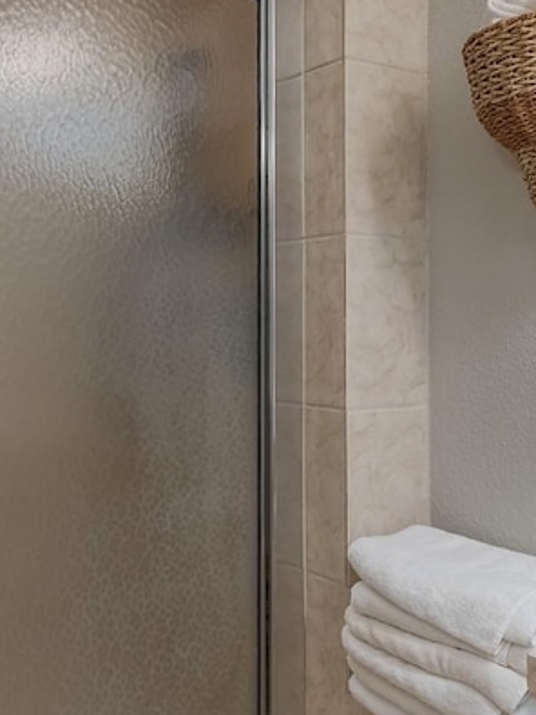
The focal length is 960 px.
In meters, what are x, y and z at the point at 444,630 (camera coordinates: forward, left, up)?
(1.34, -0.25, -0.39)

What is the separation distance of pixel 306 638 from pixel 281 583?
115 mm

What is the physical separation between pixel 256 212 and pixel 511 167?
453 mm

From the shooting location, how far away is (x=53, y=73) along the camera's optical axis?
1518mm

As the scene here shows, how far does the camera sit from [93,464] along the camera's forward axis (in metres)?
1.55

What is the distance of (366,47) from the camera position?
1.71 m

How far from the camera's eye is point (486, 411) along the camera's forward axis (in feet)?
5.41

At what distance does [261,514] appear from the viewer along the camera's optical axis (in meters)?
1.74

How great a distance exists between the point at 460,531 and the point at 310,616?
0.32 m

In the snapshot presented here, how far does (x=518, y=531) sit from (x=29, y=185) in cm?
96

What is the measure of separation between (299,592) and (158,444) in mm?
403

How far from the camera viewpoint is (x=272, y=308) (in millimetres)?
1755

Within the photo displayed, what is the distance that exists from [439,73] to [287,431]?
0.70 meters

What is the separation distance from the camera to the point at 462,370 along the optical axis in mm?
1700

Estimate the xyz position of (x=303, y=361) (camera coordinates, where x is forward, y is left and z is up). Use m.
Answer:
(1.76, -0.07, -0.01)

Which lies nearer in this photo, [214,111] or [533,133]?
[533,133]

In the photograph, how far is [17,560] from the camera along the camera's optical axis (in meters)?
1.46

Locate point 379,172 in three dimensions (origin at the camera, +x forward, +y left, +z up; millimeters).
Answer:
(1723, -198, 325)

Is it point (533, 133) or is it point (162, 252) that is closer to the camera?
point (533, 133)

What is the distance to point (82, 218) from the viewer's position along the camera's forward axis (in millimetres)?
1542
